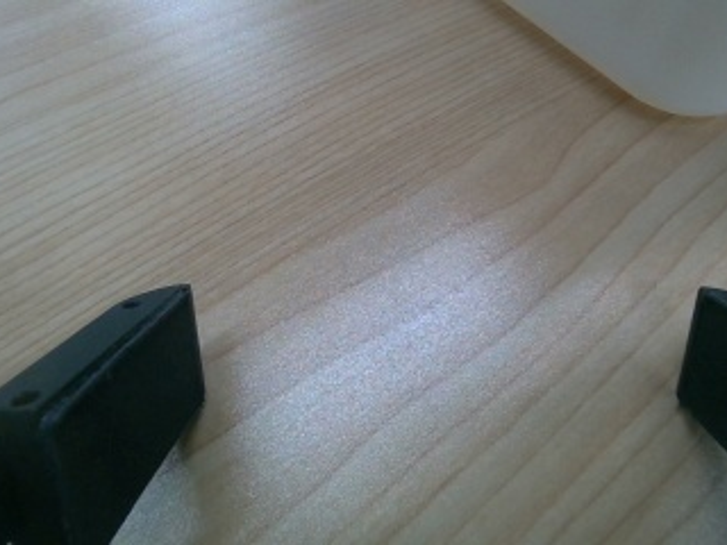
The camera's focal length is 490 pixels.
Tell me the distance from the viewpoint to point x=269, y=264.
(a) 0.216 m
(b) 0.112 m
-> (b) 0.112 m
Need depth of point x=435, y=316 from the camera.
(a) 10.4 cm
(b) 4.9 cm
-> (a) 10.4 cm
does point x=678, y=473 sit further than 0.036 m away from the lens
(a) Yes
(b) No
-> (a) Yes
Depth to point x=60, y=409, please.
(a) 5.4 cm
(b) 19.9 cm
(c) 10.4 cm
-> (a) 5.4 cm
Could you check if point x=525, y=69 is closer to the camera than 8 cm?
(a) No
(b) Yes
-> (a) No
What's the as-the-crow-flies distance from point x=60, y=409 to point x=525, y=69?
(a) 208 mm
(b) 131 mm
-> (b) 131 mm
